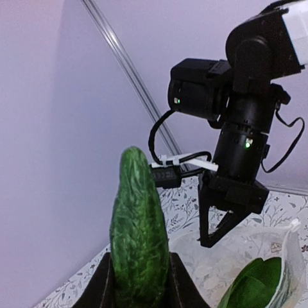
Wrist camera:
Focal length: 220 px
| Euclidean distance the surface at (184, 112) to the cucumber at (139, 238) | 21.1 centimeters |
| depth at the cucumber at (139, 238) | 7.3 centimeters |
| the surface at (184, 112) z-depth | 26.4 centimeters |
